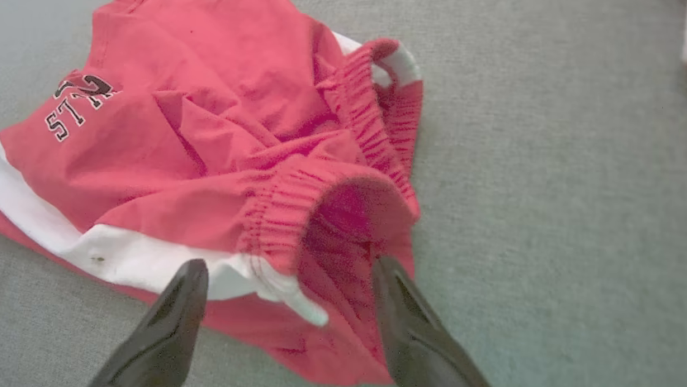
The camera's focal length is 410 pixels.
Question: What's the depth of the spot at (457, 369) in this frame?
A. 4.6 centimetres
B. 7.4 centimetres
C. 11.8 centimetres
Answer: B.

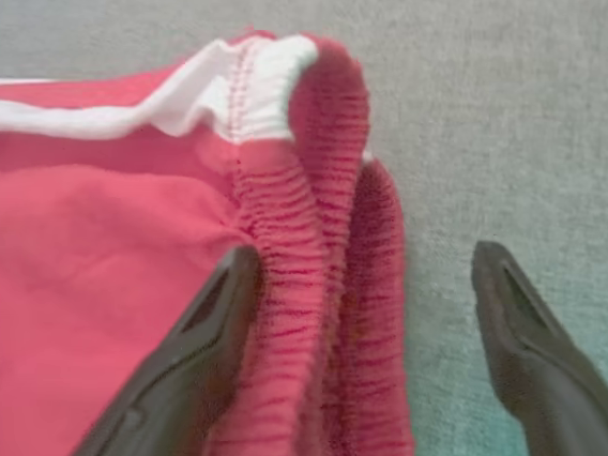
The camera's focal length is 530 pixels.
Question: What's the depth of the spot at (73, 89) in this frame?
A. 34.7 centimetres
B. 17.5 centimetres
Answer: B.

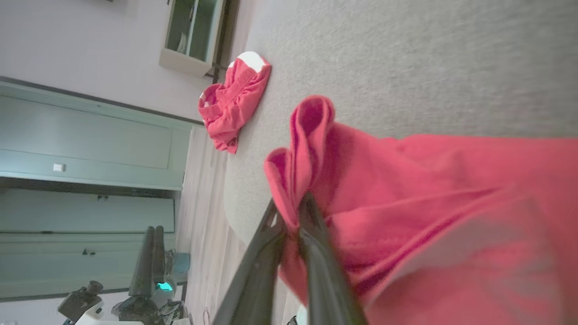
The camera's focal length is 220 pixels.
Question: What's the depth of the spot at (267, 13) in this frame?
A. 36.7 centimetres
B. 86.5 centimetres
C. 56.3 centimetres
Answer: A.

